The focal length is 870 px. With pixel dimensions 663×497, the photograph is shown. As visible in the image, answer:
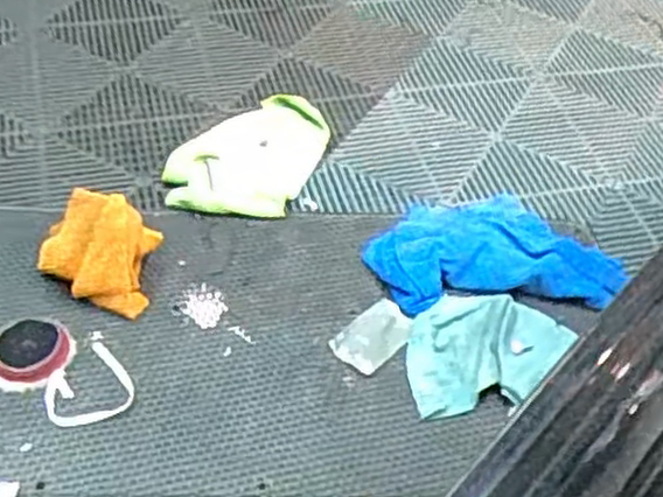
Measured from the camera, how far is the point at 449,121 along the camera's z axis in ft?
4.38

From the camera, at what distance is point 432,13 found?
1.52m

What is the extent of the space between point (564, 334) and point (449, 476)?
0.777 ft

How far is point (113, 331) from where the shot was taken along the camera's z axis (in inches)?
40.65

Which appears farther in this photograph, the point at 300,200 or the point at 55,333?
the point at 300,200

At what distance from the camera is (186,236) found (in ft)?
3.69

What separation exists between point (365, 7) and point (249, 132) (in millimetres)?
399

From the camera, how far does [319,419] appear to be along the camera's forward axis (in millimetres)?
984

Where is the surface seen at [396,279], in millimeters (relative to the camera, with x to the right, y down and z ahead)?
(81, 39, 1092)

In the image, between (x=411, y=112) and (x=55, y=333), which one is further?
(x=411, y=112)

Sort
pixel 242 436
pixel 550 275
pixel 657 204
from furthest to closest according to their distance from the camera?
pixel 657 204 → pixel 550 275 → pixel 242 436

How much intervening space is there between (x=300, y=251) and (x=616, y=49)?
2.360 ft

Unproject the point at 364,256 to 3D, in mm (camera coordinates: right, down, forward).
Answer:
(43, 10, 1120)

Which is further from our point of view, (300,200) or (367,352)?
(300,200)

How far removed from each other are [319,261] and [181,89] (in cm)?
40.3

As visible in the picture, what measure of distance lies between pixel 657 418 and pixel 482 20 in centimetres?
113.1

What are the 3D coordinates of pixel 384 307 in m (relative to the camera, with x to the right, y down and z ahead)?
(0.067, 0.074, 1.088)

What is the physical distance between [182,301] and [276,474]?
0.26 meters

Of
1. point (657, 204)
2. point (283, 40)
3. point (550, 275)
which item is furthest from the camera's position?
point (283, 40)

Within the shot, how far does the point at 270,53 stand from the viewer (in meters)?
1.41

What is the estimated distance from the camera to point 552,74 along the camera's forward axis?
1434 mm

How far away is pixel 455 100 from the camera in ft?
4.48

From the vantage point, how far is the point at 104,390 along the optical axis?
97.9cm
